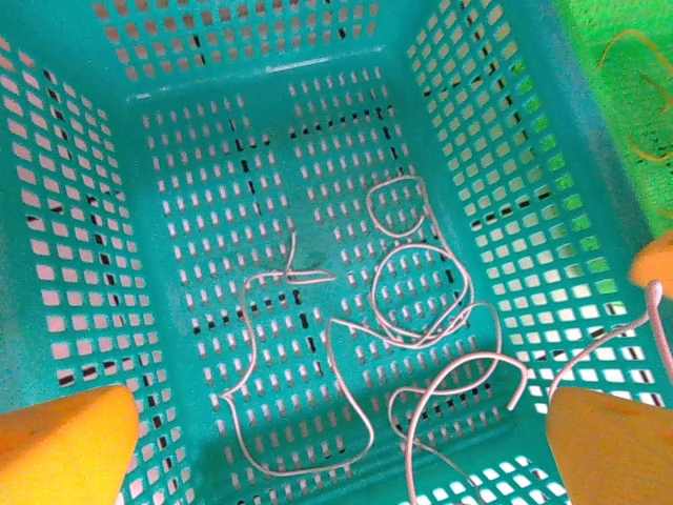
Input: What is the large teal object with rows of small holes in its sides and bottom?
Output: It is a plastic basket.
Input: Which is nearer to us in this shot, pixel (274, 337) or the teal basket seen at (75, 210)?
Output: teal basket seen at (75, 210)
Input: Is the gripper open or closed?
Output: Open
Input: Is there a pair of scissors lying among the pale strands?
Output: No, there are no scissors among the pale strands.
